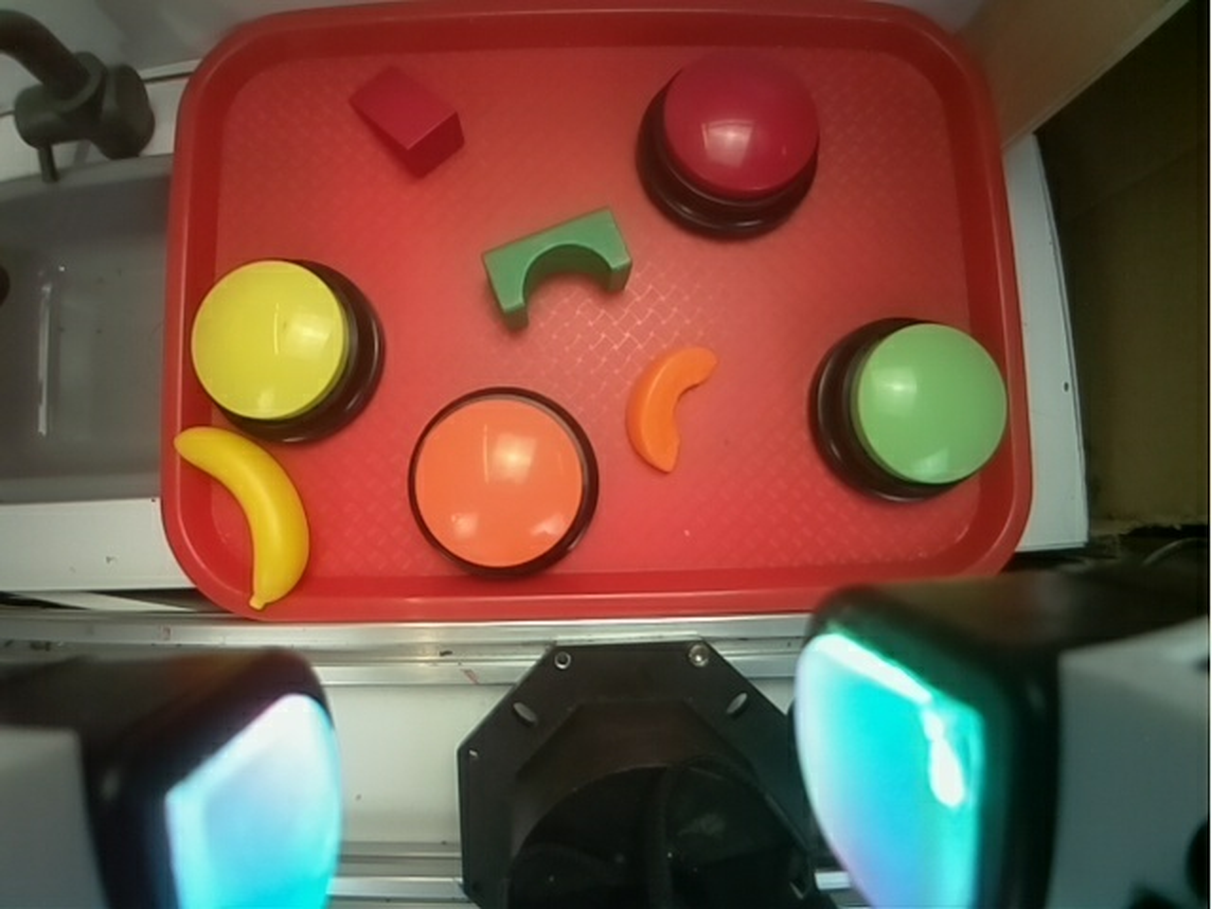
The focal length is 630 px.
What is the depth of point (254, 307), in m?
0.28
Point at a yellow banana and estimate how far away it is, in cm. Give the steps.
Location: (256, 506)
Edges: (216, 428), (291, 587)
Apparent size = √((291 − 216)² + (587 − 428)²) = 176 px
Actual size ≈ 8.6 cm
Depth = focal length × actual size / apparent size = 630 × 8.6 / 176 = 30.8 cm
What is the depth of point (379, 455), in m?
0.31
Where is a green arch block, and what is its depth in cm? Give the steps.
Location: (555, 262)
Edges: (494, 290), (625, 242)
Apparent size = √((625 − 494)² + (290 − 242)²) = 140 px
Actual size ≈ 6.6 cm
Depth = focal length × actual size / apparent size = 630 × 6.6 / 140 = 29.7 cm
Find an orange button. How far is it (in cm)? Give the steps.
Location: (504, 478)
Edges: (409, 481), (595, 481)
Apparent size = 595 − 409 = 186 px
Actual size ≈ 8.3 cm
Depth = focal length × actual size / apparent size = 630 × 8.3 / 186 = 28.1 cm
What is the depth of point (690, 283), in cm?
31.6
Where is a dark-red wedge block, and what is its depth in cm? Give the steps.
Location: (408, 118)
Edges: (384, 139), (435, 96)
Apparent size = √((435 − 384)² + (139 − 96)²) = 67 px
Actual size ≈ 3.4 cm
Depth = focal length × actual size / apparent size = 630 × 3.4 / 67 = 32.0 cm
